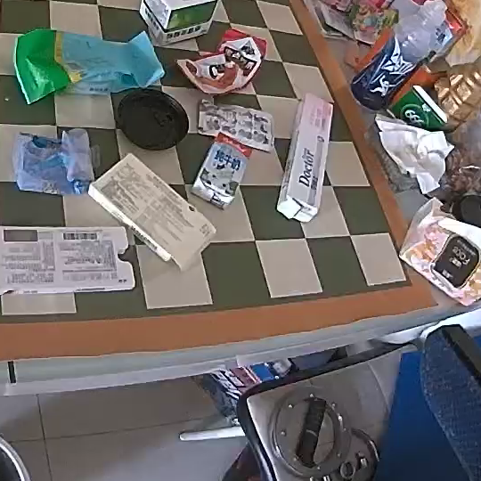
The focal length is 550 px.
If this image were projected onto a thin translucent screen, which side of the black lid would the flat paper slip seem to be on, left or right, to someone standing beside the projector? left
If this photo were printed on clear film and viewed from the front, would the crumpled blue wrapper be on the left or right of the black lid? left
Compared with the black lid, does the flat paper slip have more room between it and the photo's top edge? yes
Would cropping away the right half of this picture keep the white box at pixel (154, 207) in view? yes
